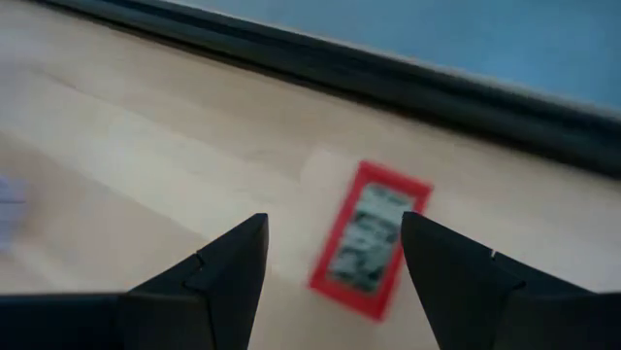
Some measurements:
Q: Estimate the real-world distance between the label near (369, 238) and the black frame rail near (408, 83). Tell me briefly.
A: 8.1 centimeters or so.
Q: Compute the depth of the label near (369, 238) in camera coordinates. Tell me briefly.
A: It's roughly 14.4 centimeters from the lens.
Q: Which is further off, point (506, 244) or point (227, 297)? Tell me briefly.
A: point (506, 244)
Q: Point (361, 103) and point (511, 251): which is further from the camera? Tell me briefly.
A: Point (361, 103).
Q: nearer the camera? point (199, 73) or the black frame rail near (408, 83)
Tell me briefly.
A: The black frame rail near (408, 83), by the look of it.
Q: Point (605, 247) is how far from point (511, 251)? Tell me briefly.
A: Just about 3.7 centimeters.
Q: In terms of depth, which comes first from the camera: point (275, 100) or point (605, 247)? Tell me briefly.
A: The closer one is point (605, 247).
